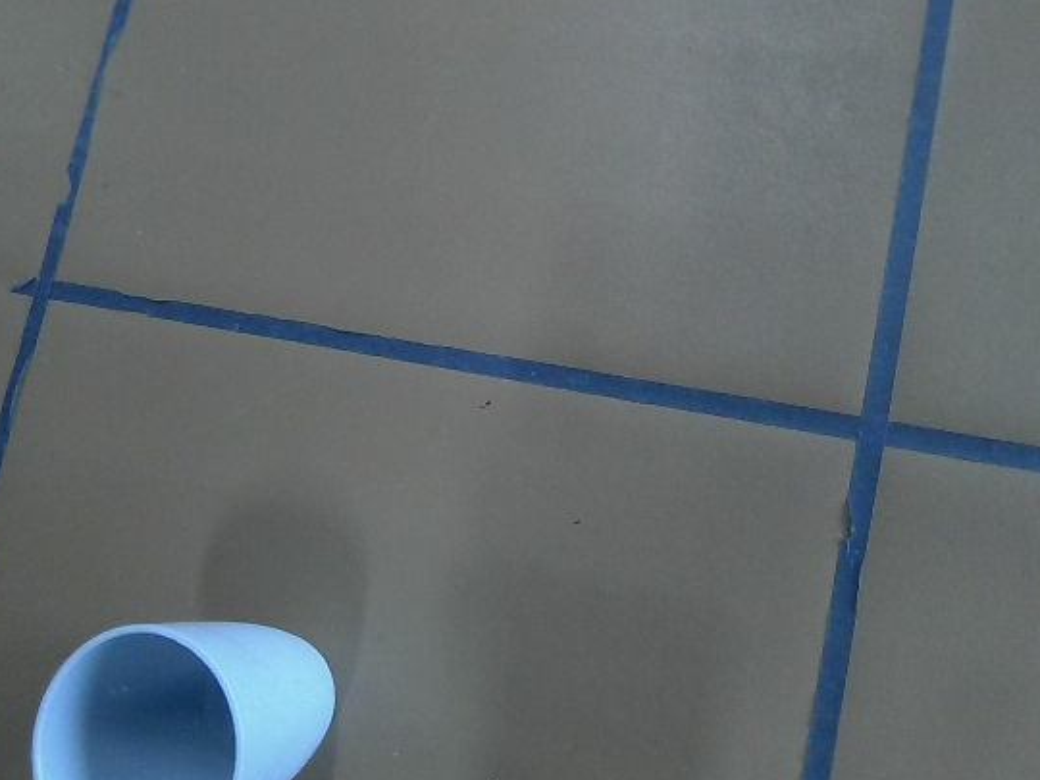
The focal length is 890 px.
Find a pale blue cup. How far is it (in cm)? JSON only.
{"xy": [174, 727], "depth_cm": 35.8}
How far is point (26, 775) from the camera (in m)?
0.408
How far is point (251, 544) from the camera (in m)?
0.403
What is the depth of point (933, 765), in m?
0.331
